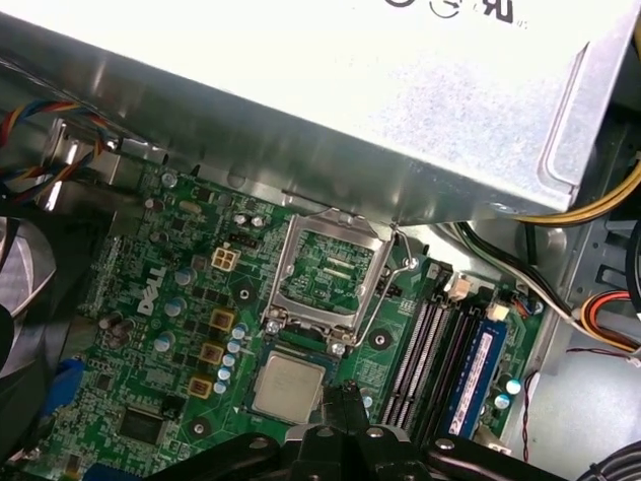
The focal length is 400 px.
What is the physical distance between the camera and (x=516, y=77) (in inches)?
2.74

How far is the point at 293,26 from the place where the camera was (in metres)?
0.068

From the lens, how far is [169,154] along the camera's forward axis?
21.4 centimetres

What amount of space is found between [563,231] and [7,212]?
25.2 cm

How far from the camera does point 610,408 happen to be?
0.230 meters

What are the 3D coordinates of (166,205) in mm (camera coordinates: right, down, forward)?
(-80, -18, 208)

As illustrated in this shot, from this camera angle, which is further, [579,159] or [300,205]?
[300,205]

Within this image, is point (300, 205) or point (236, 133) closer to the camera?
point (236, 133)

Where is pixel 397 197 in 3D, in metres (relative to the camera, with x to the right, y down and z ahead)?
(0.023, -0.013, 0.119)

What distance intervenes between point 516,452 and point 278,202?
0.193 m

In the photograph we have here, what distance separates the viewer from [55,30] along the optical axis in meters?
0.067

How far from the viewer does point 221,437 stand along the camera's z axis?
8.27 inches

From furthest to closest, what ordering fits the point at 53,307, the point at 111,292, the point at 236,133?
the point at 111,292, the point at 53,307, the point at 236,133

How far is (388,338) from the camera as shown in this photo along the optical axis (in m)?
0.212

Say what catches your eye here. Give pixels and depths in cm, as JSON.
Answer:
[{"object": "cpu", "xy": [289, 386], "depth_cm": 20.4}, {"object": "grey power supply", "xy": [349, 99], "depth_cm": 6.9}]

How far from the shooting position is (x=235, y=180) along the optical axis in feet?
0.706

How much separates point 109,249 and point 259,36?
0.573 feet

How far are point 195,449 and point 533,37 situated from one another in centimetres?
22.7
